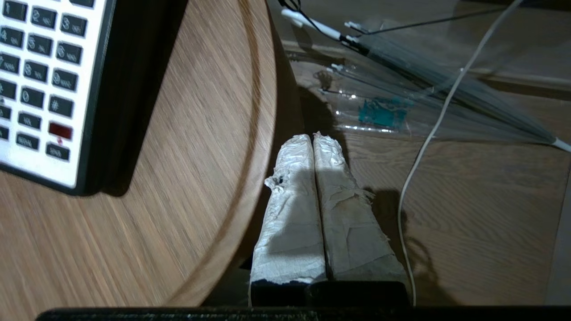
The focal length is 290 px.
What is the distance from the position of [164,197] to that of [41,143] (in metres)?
0.077

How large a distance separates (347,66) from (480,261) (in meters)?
0.591

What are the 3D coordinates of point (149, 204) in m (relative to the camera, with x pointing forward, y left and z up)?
(0.193, 0.093, -0.029)

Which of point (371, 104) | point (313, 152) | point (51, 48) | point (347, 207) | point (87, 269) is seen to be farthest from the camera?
point (371, 104)

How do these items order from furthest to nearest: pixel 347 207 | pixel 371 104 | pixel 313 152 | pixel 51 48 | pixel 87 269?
pixel 371 104, pixel 87 269, pixel 51 48, pixel 313 152, pixel 347 207

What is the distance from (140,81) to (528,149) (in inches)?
33.33

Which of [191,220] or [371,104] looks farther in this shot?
[371,104]

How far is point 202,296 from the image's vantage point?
174 mm

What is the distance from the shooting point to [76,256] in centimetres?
20.2

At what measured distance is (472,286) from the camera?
722mm

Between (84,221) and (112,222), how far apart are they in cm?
2.3

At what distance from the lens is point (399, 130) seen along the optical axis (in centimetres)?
68.8

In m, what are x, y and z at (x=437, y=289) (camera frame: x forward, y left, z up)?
(0.737, -0.390, -0.331)

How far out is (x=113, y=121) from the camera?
0.175 meters

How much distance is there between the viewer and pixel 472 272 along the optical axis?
72.1 centimetres

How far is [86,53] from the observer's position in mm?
158

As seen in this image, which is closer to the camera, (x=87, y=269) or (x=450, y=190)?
(x=87, y=269)

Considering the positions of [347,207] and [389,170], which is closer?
[347,207]

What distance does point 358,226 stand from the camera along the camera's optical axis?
7.9 cm

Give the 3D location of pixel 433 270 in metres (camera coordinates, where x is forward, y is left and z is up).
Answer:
(0.737, -0.378, -0.281)

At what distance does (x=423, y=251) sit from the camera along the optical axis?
73.9 cm

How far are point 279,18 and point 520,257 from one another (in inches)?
31.76

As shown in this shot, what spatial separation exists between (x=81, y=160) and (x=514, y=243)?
2.916 feet
